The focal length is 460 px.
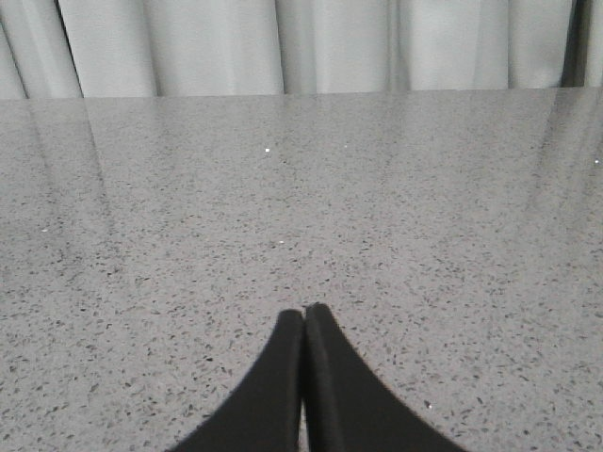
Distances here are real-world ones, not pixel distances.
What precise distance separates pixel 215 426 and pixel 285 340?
29 mm

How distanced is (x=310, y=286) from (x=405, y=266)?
56mm

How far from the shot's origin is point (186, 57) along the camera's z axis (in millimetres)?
596

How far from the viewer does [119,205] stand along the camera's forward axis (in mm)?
335

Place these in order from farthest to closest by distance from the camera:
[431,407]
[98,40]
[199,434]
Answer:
[98,40] > [431,407] > [199,434]

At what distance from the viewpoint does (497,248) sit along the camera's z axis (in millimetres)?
274

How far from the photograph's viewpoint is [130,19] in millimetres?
572

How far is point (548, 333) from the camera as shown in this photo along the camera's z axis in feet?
0.696

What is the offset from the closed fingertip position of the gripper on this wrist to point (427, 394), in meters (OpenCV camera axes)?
(0.048, 0.039, 0.067)

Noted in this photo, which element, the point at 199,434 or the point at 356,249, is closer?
the point at 199,434

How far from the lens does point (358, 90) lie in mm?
607

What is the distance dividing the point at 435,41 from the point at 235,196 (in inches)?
14.74

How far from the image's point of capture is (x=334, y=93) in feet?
1.972

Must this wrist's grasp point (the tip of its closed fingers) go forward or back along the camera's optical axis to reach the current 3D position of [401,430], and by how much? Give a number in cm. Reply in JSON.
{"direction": "back", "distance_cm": 5.3}

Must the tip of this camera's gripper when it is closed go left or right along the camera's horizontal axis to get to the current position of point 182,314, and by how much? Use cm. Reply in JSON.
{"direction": "left", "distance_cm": 6.2}

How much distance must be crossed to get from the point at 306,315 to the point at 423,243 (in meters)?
0.187

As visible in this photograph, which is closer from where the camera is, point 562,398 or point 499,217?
point 562,398

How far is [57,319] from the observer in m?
0.229

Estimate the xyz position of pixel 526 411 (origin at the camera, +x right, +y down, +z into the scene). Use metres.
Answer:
(0.084, 0.074, 0.176)

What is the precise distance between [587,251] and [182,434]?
0.778 ft

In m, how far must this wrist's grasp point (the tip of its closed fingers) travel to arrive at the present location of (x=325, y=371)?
0.035

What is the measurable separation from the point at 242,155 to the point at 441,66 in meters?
0.317

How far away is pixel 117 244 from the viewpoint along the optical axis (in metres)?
0.289

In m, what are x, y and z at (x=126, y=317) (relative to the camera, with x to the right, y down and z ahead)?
(-0.088, 0.050, 0.229)

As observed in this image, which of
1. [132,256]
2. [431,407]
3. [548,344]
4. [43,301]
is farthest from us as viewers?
[132,256]

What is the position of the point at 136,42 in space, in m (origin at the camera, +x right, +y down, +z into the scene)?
(-0.213, -0.218, 0.585)

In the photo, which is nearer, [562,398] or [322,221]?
[562,398]
